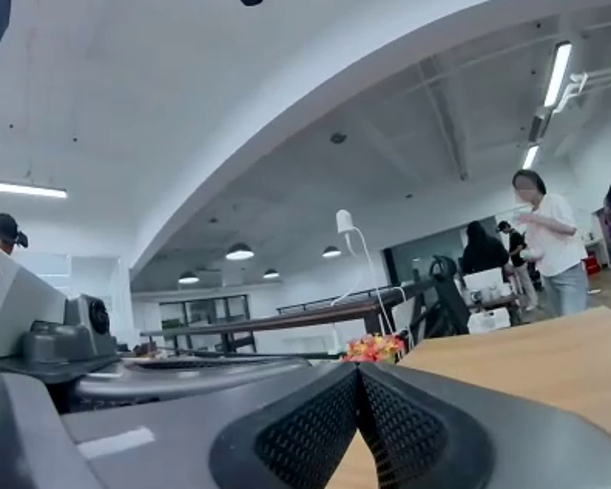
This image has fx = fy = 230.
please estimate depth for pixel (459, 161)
That's 411.9 centimetres.
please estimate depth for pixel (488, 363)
That's 50.3 centimetres.
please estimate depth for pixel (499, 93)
That's 236.9 centimetres.
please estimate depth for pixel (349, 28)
That's 109.0 centimetres.
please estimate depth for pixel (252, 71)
That's 173.7 centimetres.
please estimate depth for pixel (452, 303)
That's 116.4 centimetres.
